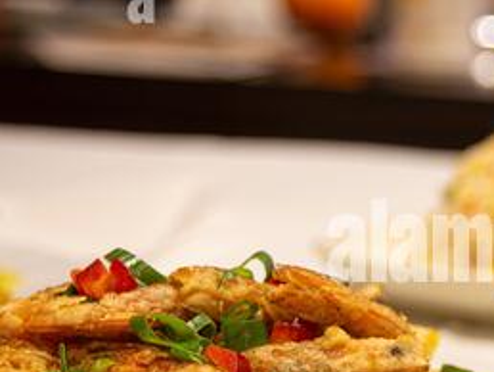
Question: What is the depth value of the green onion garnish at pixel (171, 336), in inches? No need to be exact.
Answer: 25 in.

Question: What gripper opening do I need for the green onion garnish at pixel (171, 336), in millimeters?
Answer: 9 mm.

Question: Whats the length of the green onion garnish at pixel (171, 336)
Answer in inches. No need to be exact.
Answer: 1 in.

